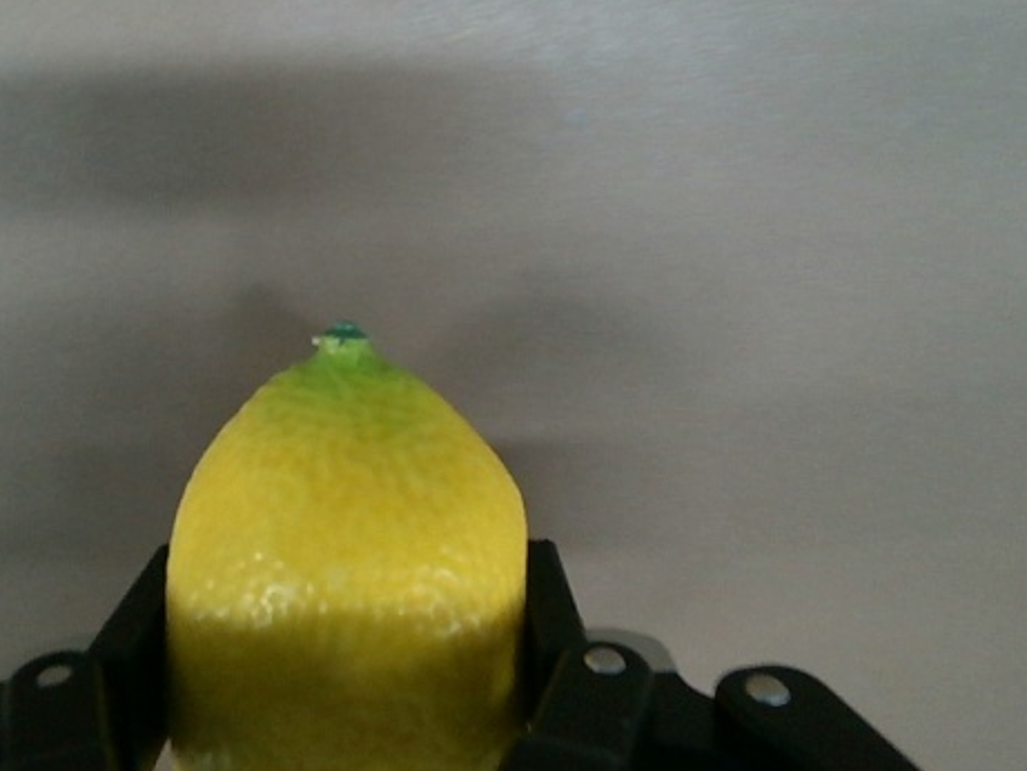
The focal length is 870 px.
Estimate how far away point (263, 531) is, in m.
0.119
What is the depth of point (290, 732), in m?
0.111
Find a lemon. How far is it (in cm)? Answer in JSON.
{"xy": [346, 571], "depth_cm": 11.4}
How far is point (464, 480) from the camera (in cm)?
12.8
